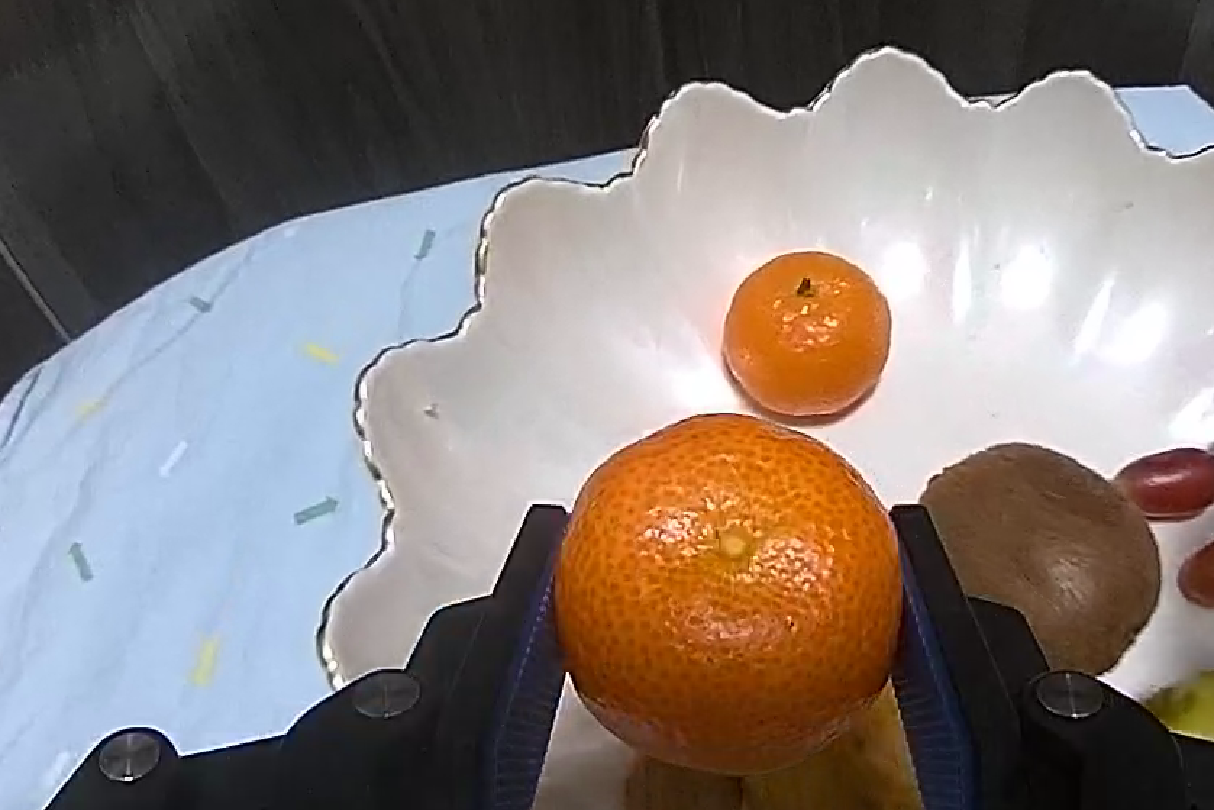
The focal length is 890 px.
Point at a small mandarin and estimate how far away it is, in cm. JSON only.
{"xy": [804, 339], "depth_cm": 23.6}
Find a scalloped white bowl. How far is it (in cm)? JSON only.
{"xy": [1094, 293], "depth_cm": 26.4}
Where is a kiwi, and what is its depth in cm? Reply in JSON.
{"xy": [1037, 529], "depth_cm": 17.5}
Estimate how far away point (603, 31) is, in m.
0.579
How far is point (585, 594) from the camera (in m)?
0.094
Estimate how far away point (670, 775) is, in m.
0.165
